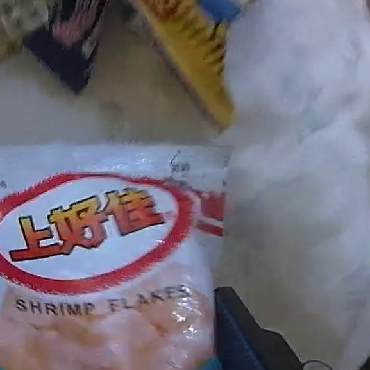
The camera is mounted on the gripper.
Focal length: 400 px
Query: What's the z-distance of the surface at (x=216, y=127) from the camera in cm? Round it.
Result: 17
Query: Depth reading at the surface at (x=56, y=36) in cm? Round it.
Result: 13
Query: From where this photo was taken, how far away is the surface at (x=263, y=181) in cm? Round it.
Result: 18
